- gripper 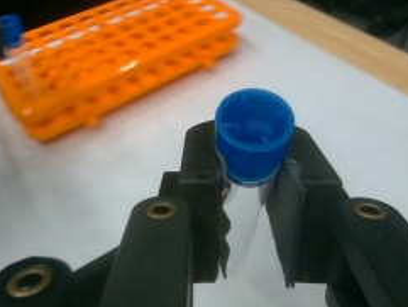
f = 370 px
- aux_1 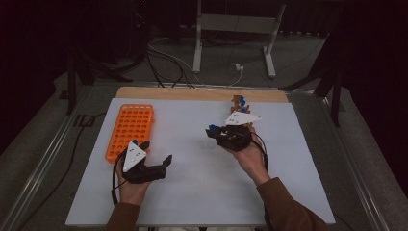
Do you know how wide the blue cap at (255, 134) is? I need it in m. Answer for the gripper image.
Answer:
0.016 metres.
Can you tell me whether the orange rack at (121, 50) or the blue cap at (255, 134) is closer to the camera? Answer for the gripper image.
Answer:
The blue cap.
